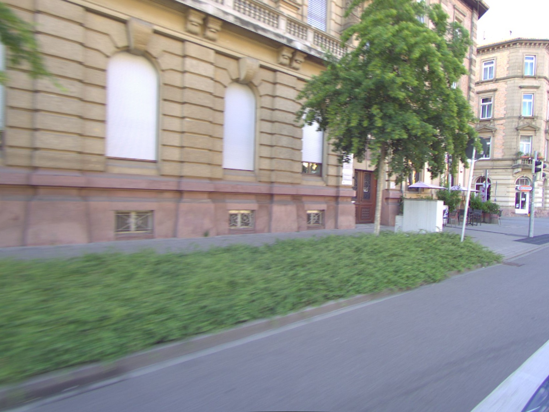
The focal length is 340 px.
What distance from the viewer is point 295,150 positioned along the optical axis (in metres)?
12.6

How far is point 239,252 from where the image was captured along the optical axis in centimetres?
683

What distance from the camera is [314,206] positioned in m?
13.2

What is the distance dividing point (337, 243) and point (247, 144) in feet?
18.8

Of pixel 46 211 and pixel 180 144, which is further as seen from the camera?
pixel 180 144

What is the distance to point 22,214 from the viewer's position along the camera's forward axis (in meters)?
7.85

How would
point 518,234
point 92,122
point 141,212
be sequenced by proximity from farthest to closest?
1. point 518,234
2. point 141,212
3. point 92,122

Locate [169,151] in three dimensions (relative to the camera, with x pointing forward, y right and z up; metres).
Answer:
(9.83, -2.97, 1.49)

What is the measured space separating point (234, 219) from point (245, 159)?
206 centimetres

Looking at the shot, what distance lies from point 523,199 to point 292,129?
34.3 m

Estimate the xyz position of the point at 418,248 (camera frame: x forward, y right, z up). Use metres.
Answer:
(7.12, 3.07, -0.87)

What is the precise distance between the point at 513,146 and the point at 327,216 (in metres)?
27.1

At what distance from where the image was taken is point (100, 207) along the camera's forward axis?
28.8 ft

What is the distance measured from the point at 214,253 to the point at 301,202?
254 inches

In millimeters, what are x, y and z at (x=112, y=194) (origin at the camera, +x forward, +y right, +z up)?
(9067, -4207, 295)

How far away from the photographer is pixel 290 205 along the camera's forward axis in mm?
12299

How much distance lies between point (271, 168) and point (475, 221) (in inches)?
593

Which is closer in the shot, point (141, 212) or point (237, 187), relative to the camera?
point (141, 212)

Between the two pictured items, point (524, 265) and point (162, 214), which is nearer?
point (524, 265)

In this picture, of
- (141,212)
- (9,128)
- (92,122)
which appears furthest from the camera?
(141,212)

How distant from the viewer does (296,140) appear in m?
12.6

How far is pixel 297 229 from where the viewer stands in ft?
40.8

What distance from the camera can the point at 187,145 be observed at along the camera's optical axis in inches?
394
